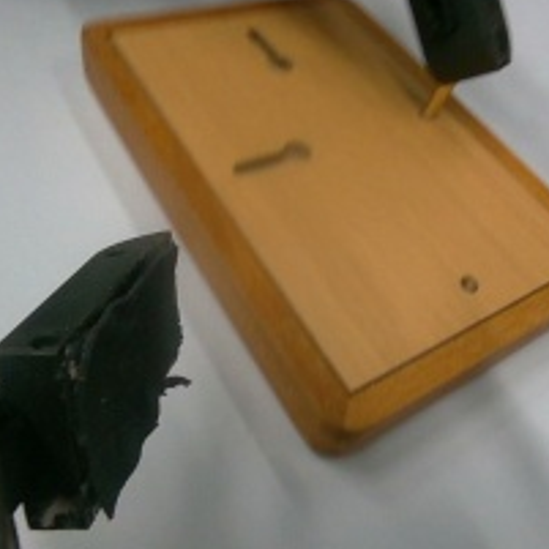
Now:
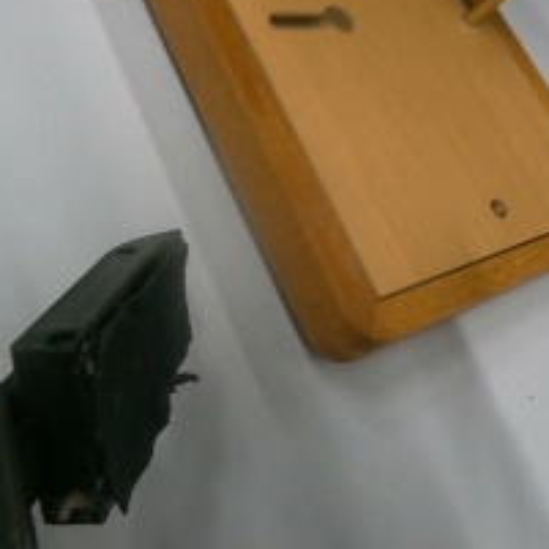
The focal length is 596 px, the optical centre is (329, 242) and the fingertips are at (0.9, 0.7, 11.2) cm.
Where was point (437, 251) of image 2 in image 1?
[407, 338]
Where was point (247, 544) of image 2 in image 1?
out of view
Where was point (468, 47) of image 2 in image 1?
[427, 142]
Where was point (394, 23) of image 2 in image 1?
[352, 140]
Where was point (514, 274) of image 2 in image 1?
[490, 344]
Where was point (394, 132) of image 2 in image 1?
[357, 238]
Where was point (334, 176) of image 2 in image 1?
[302, 290]
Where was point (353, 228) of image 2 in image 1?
[321, 333]
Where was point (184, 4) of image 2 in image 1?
[162, 175]
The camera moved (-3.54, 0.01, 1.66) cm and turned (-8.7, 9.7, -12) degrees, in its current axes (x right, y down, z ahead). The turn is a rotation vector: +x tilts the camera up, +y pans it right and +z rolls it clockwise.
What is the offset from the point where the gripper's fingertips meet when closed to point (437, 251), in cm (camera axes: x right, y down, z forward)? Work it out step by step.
Match in image 1: (407, 338)
Lens distortion: small
Without the rotation = (407, 338) rotated by (8.7, -9.7, 12) degrees = (294, 250)
Parallax in x = 294 − 437 = -143 px
Pixels from centre = 294 − 329 = -35 px
Depth = (focal length × move right − pixels from centre × move ahead) ÷ parallax = (596 × (-3.54) − (-35) × 1.66) ÷ (-143) = (-2109.84 − (-58.1)) ÷ (-143) = -2051.74 ÷ (-143) = 14.3 cm
Right of the camera = (x − centre x) × depth ÷ focal length = (437 − 329) × 14.3 ÷ 596 = 2.6 cm
Down from the camera = (y − centre y) × depth ÷ focal length = (251 − 242) × 14.3 ÷ 596 = 0.2 cm
From the fingertips = (right, down, depth) − fingertips = (2.6, 0.2, 14.3) − (0.9, 0.7, 11.2) = (1.7, -0.5, 3.1) cm
Between the fingers? no
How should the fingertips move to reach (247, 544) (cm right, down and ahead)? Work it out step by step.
Match in image 1: out of view, so can't triangulate
Depth ≈ 11.9 cm
Right of the camera = (x − centre x) × depth ÷ focal length = (247 − 329) × 11.9 ÷ 596 = -1.6 cm
Down from the camera = (y − centre y) × depth ÷ focal length = (544 − 242) × 11.9 ÷ 596 = 6.0 cm
From the fingertips = (right, down, depth) − fingertips = (-1.6, 6.0, 11.9) − (0.9, 0.7, 11.2) = (-2.5, 5.3, 0.7) cm
Between the fingers? no
